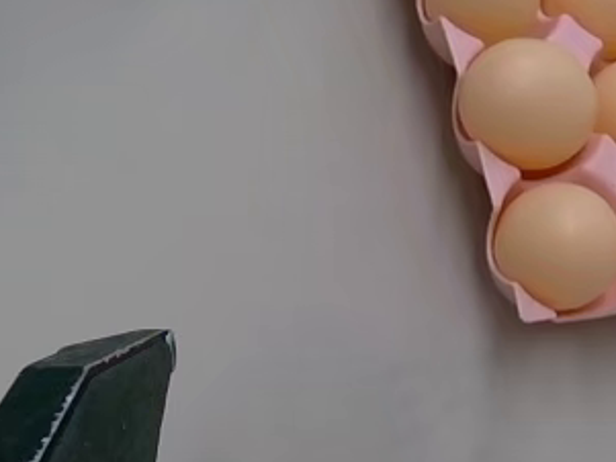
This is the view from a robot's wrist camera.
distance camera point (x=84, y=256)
Around 22.8 cm
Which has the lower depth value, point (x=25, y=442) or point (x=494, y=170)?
Point (x=25, y=442)
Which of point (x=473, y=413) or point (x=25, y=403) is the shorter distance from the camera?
Point (x=25, y=403)
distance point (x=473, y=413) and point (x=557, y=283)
Around 4.6 cm
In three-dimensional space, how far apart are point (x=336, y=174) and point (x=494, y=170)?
Around 5.1 cm
